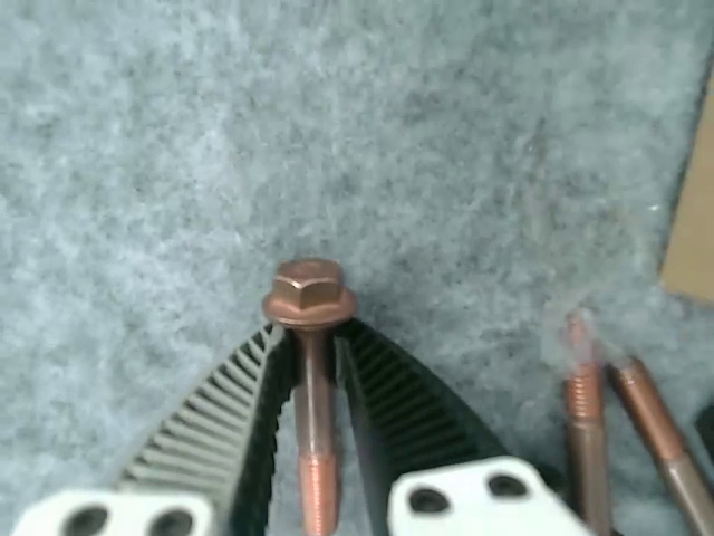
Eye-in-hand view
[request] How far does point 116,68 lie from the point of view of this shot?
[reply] 11.3 cm.
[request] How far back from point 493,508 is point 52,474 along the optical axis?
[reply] 5.8 cm.
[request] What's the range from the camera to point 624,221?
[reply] 12.6 cm.
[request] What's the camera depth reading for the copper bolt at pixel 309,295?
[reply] 10.8 cm.
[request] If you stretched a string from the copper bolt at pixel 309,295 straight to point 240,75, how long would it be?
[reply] 5.3 cm.
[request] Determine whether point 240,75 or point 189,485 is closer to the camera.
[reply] Point 189,485.
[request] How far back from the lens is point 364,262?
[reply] 12.4 cm.
